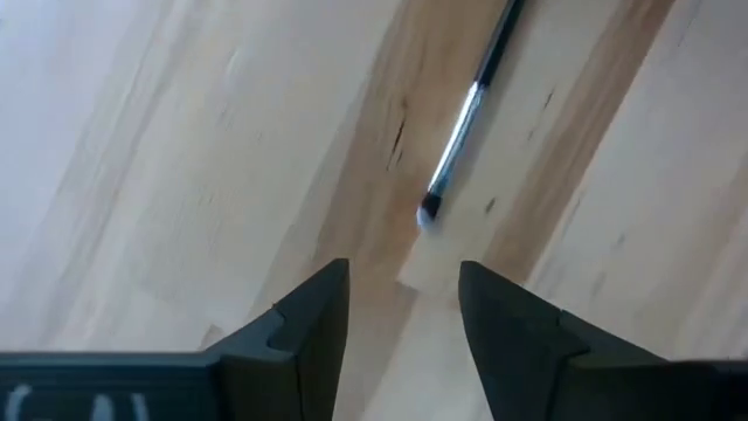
For the fingers to line up with the silver ferrule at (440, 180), the hand should shift 0.5 in to the right.
Along the gripper's pointing direction, the silver ferrule lies ahead of the fingertips by 1.6 in.
